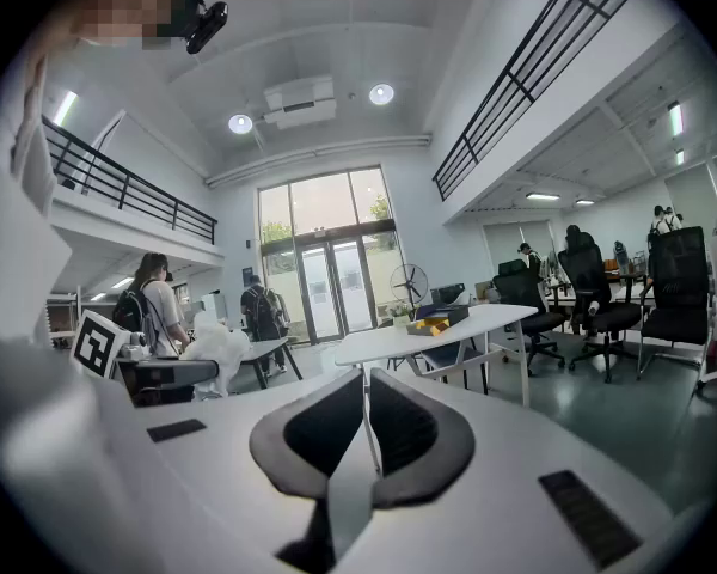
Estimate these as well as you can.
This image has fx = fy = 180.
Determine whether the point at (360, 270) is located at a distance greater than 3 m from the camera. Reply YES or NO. YES
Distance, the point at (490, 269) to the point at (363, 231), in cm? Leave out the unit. 346.9
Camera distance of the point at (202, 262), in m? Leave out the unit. 3.422
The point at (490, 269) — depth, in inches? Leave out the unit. 159.6
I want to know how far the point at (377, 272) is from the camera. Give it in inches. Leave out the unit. 169.3
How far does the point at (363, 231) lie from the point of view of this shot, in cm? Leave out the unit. 431.3
